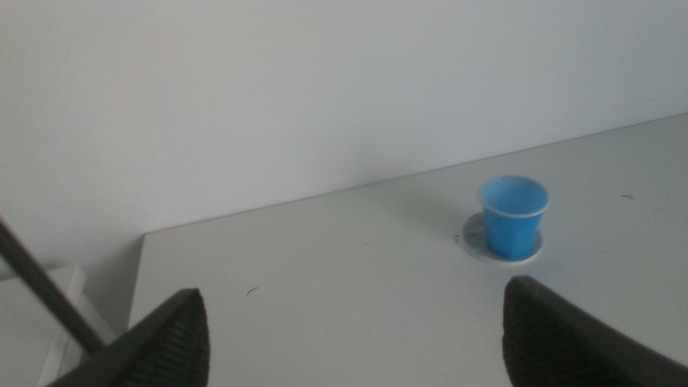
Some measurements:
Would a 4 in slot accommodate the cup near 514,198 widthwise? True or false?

true

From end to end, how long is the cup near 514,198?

Around 9.5 cm long.

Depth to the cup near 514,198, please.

It's 54.2 cm away.

